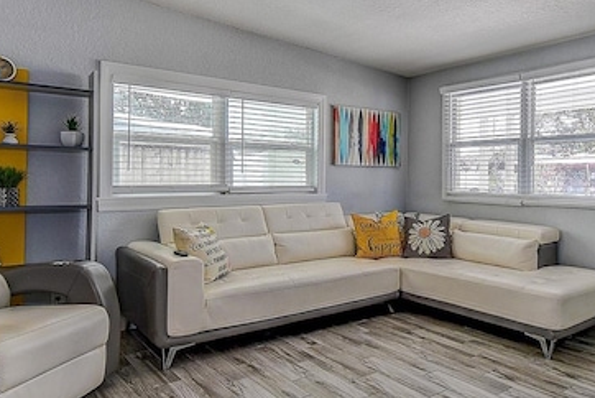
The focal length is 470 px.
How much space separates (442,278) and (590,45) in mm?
2289

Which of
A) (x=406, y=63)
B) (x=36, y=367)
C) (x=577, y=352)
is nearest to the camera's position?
(x=36, y=367)

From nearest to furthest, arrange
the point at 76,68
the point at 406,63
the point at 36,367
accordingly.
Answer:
the point at 36,367 → the point at 76,68 → the point at 406,63

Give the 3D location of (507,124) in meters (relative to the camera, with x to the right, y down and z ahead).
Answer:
(2.03, -0.72, 4.21)

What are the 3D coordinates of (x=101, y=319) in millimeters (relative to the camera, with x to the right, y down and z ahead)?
(-978, 614, 2624)

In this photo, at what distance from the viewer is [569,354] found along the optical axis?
9.56ft

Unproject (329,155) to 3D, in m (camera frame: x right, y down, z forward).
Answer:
(0.35, -0.45, 4.74)

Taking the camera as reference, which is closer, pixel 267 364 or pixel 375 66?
pixel 267 364

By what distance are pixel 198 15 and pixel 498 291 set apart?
3.16 meters

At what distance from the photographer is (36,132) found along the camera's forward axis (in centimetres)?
340

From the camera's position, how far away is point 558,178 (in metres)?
3.79

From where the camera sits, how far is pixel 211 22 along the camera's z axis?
3982 millimetres

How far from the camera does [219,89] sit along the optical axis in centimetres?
405

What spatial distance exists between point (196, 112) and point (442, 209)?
2.69m

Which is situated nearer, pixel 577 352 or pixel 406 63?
pixel 577 352

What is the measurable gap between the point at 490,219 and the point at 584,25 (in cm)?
191

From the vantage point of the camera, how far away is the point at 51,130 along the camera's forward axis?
11.3 feet

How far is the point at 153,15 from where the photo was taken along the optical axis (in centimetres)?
373

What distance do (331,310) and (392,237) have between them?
1.04m

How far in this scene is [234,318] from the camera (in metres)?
3.17

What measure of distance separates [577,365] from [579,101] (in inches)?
85.1

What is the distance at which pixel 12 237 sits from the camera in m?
3.32

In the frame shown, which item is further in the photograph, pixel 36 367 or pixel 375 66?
pixel 375 66
